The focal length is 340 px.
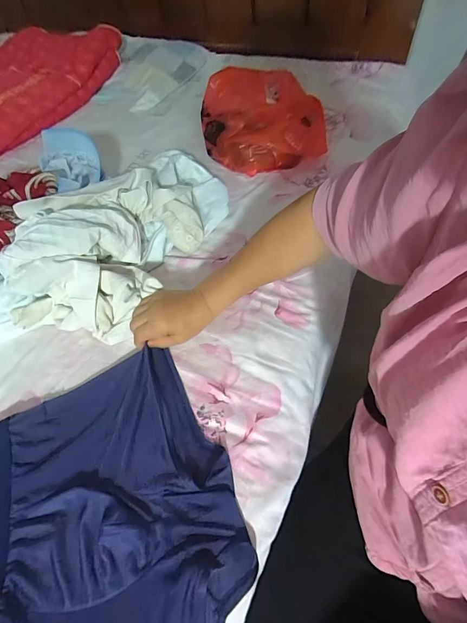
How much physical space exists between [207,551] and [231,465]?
0.085m

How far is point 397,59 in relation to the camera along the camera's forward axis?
1.027 meters

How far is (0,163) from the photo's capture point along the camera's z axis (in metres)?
0.878

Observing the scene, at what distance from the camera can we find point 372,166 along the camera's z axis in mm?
323

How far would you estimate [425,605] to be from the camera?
0.327 metres

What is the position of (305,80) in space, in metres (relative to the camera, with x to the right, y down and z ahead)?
(0.207, -0.666, 0.990)

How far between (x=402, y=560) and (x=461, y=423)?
8.06 inches

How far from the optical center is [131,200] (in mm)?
585

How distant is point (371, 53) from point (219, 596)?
133.4 cm

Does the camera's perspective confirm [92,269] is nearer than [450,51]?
Yes

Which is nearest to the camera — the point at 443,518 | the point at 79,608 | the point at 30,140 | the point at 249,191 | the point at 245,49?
the point at 443,518

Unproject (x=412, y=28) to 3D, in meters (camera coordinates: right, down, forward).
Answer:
(0.521, -0.824, 0.998)

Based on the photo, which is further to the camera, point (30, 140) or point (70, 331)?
point (30, 140)

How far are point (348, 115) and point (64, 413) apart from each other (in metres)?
0.948

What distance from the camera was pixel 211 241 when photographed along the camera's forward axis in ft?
2.093

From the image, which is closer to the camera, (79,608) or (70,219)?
(79,608)

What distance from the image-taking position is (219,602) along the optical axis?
0.322m

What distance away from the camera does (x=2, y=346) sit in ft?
1.732

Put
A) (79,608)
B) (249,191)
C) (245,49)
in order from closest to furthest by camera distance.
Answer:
(79,608) < (249,191) < (245,49)

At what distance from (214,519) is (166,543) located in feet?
0.175

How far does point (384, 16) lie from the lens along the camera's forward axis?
100.1 cm

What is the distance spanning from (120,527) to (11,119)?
97.9 centimetres

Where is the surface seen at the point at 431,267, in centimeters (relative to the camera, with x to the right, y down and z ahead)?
(13.3, -3.0, 23.0)
